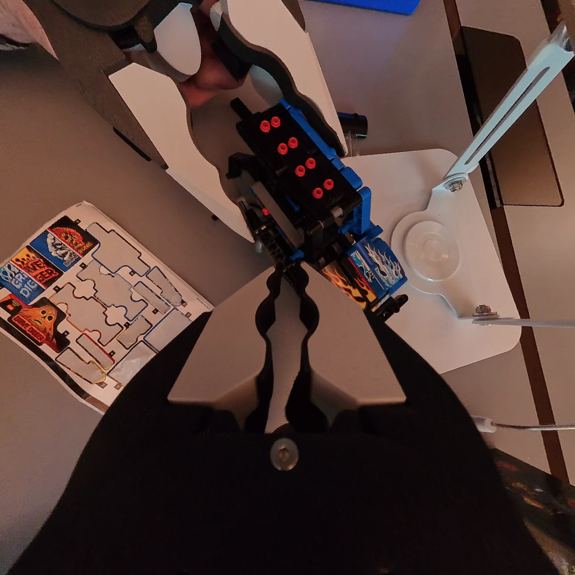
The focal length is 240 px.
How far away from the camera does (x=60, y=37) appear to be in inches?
3.92

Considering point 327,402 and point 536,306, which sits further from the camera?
point 536,306

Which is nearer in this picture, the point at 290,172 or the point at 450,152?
the point at 290,172

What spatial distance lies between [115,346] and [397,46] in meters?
0.441

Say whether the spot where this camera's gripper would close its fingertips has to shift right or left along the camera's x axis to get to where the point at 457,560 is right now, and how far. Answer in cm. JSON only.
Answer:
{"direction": "right", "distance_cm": 2.6}

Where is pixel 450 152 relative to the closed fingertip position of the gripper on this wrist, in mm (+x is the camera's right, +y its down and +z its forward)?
(184, -138, 121)

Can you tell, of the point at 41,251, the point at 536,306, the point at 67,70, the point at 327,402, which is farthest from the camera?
the point at 536,306

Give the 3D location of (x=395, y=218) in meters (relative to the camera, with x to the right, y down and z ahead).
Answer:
(0.110, -0.071, 0.246)

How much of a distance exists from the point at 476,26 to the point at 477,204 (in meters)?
0.270

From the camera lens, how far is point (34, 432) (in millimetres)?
165

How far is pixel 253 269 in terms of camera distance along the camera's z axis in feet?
0.700

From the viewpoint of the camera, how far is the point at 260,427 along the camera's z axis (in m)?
0.191

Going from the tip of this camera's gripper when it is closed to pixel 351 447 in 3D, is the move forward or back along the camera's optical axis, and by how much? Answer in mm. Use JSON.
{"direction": "back", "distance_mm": 102}

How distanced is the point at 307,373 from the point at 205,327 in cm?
4.0

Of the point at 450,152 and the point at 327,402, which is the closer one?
the point at 327,402

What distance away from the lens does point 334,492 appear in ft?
0.145

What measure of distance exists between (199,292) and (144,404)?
0.147m

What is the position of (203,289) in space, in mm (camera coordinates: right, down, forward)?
(-71, 1, 203)

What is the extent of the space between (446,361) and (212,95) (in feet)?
0.980

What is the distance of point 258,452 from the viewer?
0.050 metres

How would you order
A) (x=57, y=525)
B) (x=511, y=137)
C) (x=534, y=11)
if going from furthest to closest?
(x=534, y=11)
(x=511, y=137)
(x=57, y=525)

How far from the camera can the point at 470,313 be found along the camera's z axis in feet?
0.775

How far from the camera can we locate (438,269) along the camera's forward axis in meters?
0.234

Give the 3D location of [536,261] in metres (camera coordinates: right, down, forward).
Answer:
(0.283, -0.029, 0.274)

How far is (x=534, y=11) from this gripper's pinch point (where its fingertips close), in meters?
0.572

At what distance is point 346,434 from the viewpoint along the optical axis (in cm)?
5.3

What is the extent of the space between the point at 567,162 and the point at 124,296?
0.533m
